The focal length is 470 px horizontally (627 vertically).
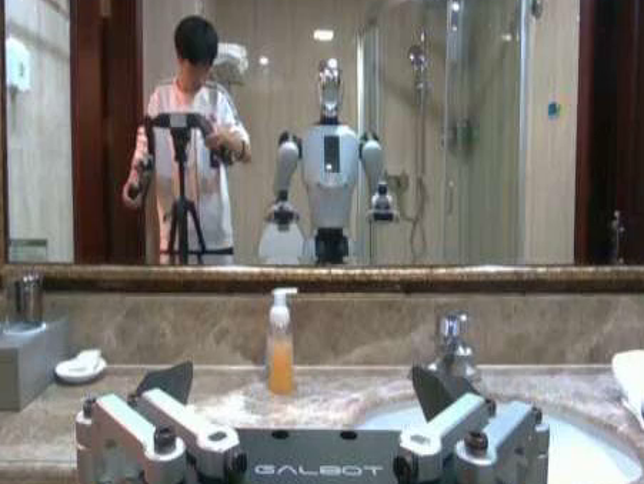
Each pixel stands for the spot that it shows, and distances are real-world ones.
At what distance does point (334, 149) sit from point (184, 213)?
3.935ft

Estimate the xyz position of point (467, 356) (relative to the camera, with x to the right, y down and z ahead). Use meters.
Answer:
(0.301, 0.178, 1.002)

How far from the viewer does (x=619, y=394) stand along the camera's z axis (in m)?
1.017

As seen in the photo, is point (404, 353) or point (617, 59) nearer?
point (404, 353)

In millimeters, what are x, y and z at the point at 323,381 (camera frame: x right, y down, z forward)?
(-1, 231, 1029)

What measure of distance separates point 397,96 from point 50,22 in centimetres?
261.3

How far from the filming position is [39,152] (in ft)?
4.553

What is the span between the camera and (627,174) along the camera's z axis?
2.241 meters

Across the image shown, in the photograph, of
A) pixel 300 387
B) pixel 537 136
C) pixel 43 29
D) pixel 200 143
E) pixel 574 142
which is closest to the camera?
pixel 300 387

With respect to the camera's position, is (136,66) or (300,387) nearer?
(300,387)

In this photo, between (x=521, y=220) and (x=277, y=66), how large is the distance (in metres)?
1.900

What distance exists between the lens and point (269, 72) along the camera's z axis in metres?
3.501

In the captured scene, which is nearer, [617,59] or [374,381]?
[374,381]

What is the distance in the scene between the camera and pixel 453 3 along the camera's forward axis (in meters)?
2.893

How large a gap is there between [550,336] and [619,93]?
156.5 centimetres

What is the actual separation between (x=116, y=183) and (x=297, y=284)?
5.173ft

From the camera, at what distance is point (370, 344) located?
111.8 cm

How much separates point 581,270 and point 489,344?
9.84 inches

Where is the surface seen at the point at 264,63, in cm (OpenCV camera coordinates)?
(-45.1, -103.6, 349.1)

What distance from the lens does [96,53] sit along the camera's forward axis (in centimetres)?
224.8

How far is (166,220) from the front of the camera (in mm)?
2155

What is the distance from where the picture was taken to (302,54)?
3.459 metres

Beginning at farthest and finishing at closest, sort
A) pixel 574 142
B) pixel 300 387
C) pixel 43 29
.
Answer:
pixel 574 142, pixel 43 29, pixel 300 387
